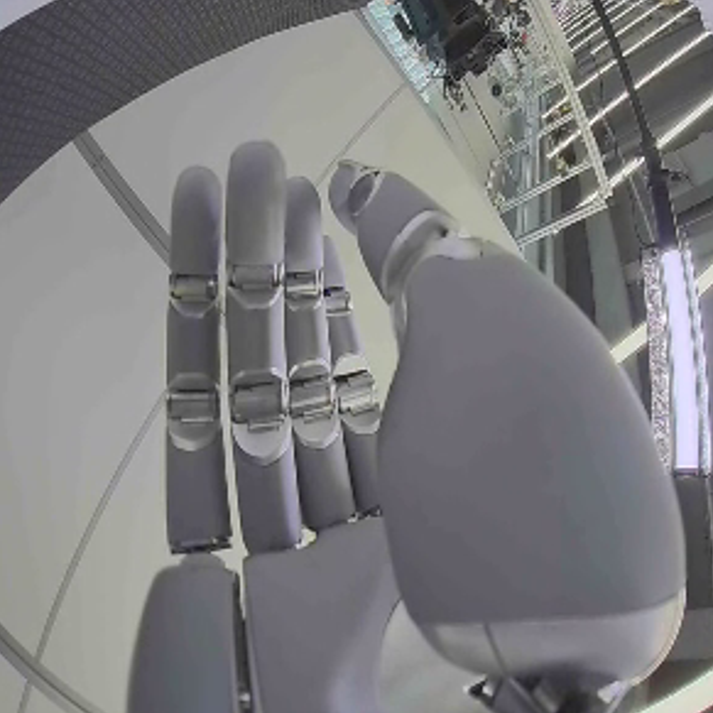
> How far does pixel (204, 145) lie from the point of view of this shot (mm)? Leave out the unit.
978
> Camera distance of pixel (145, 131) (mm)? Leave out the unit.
877
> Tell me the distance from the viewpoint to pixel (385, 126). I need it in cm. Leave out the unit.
123.5
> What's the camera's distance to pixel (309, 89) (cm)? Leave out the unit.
110.2
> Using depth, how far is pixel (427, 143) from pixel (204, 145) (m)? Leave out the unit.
0.911
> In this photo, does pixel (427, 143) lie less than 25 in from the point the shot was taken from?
no
